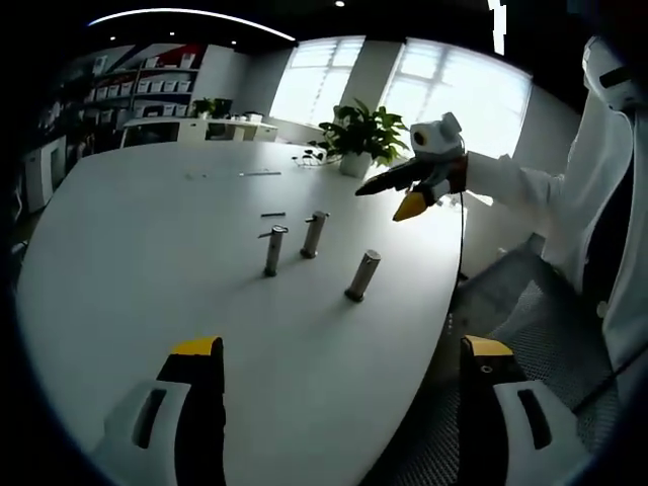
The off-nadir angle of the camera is 60 degrees.
